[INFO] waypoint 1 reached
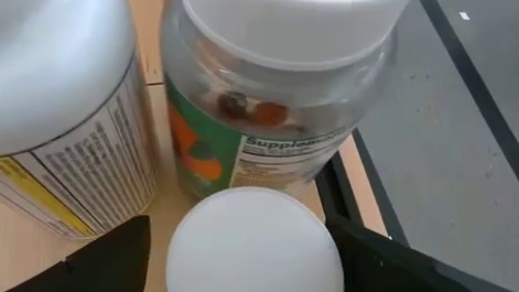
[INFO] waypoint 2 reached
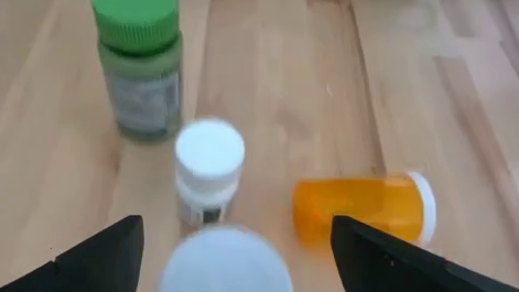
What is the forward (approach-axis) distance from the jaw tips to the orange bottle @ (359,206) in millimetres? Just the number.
82

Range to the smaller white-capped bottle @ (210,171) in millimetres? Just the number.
166

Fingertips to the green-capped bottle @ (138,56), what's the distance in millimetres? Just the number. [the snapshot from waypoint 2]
119

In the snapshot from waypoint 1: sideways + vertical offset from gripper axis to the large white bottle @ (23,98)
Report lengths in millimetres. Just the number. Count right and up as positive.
(-47, 43)

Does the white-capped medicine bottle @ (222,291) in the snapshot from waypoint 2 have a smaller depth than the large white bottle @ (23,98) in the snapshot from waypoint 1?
Nope.

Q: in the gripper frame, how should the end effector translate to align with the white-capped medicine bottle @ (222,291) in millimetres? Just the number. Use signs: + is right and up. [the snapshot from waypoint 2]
(-7, -20)

